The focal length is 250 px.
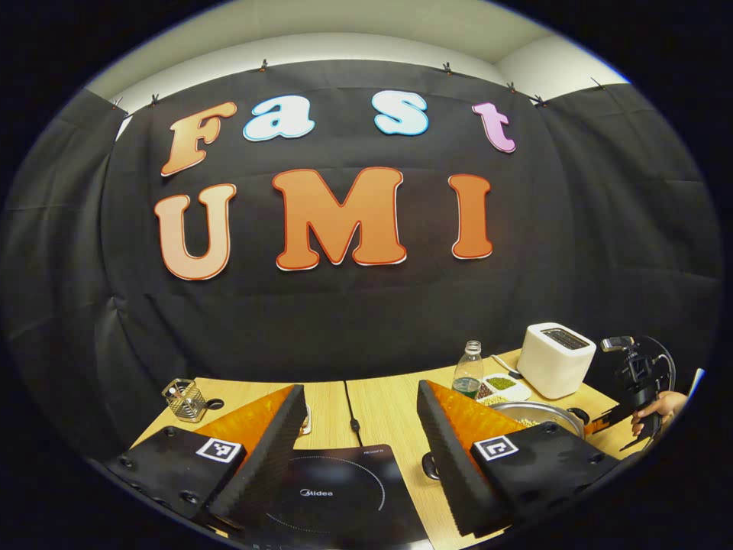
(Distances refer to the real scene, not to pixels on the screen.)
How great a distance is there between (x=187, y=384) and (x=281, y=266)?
45.9cm

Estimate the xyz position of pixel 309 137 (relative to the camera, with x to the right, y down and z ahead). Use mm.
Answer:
(-157, -447, 577)

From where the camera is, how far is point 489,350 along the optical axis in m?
0.729

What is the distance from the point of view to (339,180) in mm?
602

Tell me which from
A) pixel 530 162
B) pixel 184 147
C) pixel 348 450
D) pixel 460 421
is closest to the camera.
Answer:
pixel 460 421

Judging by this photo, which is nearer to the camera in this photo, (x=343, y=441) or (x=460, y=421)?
(x=460, y=421)

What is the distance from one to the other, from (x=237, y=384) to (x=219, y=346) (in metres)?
0.145

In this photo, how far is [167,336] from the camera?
23.18 inches

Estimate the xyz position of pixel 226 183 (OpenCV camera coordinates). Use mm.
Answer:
(-393, -296, 558)

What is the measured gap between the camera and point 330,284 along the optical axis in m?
0.635

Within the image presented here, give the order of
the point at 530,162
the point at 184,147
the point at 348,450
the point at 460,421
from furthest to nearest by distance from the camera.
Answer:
1. the point at 530,162
2. the point at 184,147
3. the point at 348,450
4. the point at 460,421

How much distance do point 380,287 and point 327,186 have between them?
0.342m

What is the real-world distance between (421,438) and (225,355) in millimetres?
612

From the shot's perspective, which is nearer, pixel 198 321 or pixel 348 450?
pixel 348 450

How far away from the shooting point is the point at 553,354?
40.7cm

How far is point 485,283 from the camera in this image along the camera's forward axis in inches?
27.47

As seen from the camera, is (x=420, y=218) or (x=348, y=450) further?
(x=420, y=218)

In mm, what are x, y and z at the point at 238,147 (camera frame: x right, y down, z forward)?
(-372, -433, 549)

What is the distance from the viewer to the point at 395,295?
66.1cm

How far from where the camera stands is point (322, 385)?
612 millimetres

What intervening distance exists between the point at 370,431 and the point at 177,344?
0.679 m

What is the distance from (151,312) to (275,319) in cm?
46.7

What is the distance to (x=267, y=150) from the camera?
56.4cm
